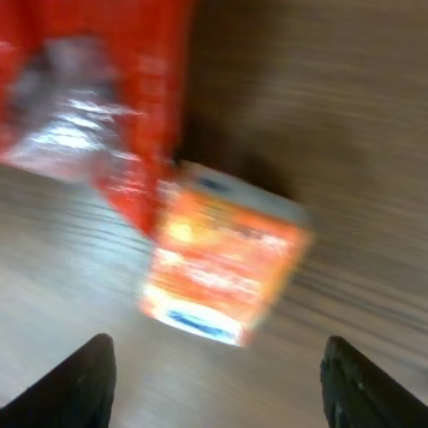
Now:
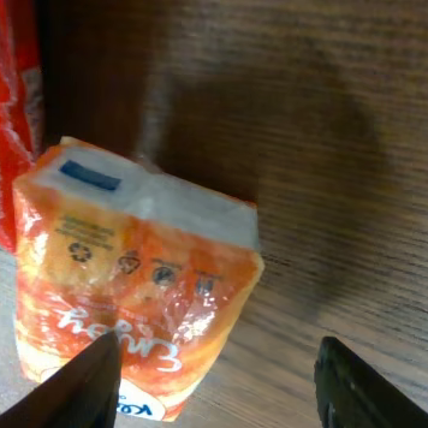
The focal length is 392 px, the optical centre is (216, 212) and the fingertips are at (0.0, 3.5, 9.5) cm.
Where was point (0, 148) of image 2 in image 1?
[160, 168]
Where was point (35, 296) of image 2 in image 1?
[177, 253]
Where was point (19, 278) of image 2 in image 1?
[166, 243]
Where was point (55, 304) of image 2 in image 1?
[189, 258]
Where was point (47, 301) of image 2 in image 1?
[184, 256]
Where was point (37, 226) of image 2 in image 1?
[188, 212]
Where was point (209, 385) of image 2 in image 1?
[268, 319]
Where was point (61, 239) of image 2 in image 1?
[202, 218]
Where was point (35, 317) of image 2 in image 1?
[172, 268]
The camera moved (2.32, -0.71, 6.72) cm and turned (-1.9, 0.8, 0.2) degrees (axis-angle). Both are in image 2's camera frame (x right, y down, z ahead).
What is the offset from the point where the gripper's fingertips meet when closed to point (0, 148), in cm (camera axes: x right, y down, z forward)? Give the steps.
In image 1: (160, 168)
Lens distortion: small
With the camera's turn undone = (160, 168) rotated by (1.9, -0.8, -0.2) degrees = (154, 155)
Shift in x = 154 - 0 = 154 px
Pixels from centre = 154 - 216 = -62 px
Depth = (focal length × move right - pixels from centre × move ahead) / shift = (392 × 2.32 - (-62) × 6.72) / 154 = (909.44 - (-416.64)) / 154 = 1326.08 / 154 = 8.6 cm
Right of the camera = (x - centre x) × depth / focal length = (0 - 216) × 8.6 / 392 = -4.7 cm
Down from the camera = (y - centre y) × depth / focal length = (148 - 212) × 8.6 / 392 = -1.4 cm
From the fingertips = (right, down, depth) - fingertips = (-4.7, -1.4, 8.6) - (0.0, 3.5, 9.5) = (-4.7, -4.9, -0.9) cm
If I closed now, would that point be between the fingertips? no
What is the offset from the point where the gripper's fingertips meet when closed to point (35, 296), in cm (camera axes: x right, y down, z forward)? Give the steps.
In image 1: (177, 253)
Lens distortion: small
With the camera's turn undone = (177, 253) rotated by (1.9, -0.8, -0.2) degrees = (172, 240)
Shift in x = 172 - 35 = 137 px
Pixels from centre = 172 - 216 = -44 px
Depth = (focal length × move right - pixels from centre × move ahead) / shift = (392 × 2.32 - (-44) × 6.72) / 137 = (909.44 - (-295.68)) / 137 = 1205.12 / 137 = 8.8 cm
Right of the camera = (x - centre x) × depth / focal length = (35 - 216) × 8.8 / 392 = -4.1 cm
Down from the camera = (y - centre y) × depth / focal length = (296 - 212) × 8.8 / 392 = 1.9 cm
From the fingertips = (right, down, depth) - fingertips = (-4.1, 1.9, 8.8) - (0.0, 3.5, 9.5) = (-4.1, -1.6, -0.7) cm
If I closed now, would that point be between the fingertips? maybe
